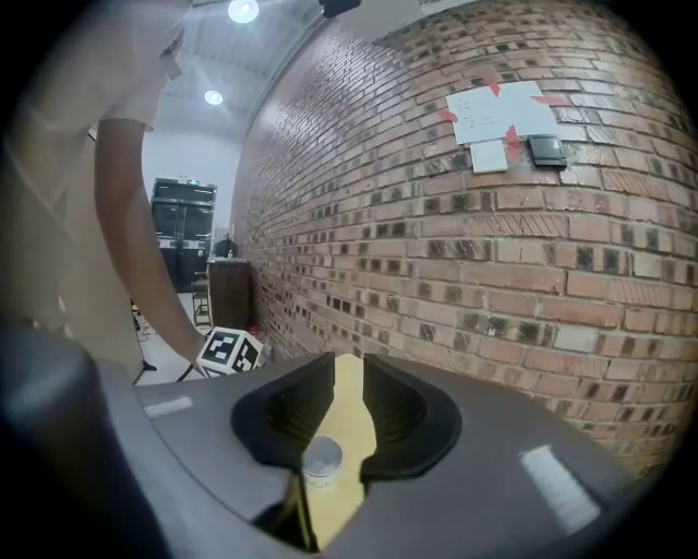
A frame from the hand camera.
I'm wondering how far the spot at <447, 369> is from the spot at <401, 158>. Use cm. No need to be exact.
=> 67 centimeters
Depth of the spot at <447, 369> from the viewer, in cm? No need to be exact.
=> 39 centimeters
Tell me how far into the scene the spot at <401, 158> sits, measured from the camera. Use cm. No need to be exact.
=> 47 centimeters
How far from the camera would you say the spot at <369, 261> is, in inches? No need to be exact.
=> 23 inches
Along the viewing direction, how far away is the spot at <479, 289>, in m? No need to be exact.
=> 0.34 meters
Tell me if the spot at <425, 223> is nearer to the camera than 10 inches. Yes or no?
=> no
